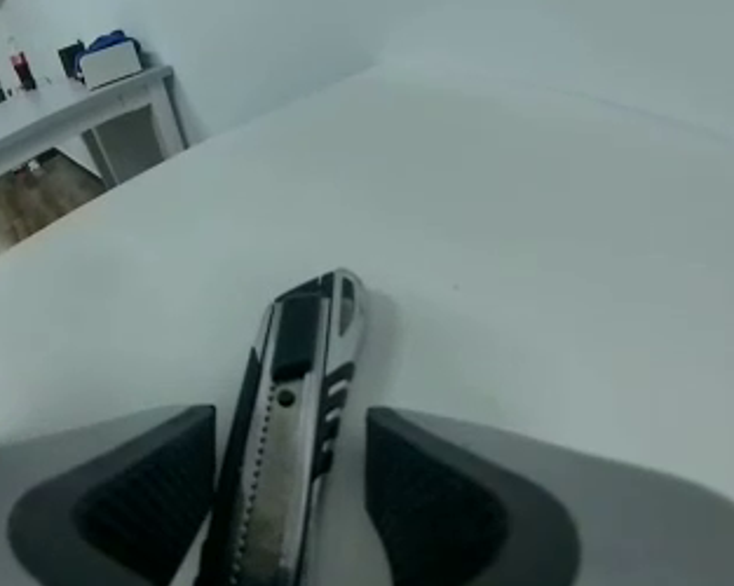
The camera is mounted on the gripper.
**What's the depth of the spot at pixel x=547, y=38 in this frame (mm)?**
The camera is 319 millimeters from the spot at pixel x=547, y=38.

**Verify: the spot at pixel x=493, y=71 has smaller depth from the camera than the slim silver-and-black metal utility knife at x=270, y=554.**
No.

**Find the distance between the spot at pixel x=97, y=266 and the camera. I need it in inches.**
The camera is 7.1 inches from the spot at pixel x=97, y=266.

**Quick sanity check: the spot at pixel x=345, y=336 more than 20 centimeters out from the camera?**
No.

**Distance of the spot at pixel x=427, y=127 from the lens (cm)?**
Roughly 28.7 centimeters from the viewpoint.

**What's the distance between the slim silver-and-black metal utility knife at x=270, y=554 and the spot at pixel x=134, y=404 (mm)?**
~84 millimeters

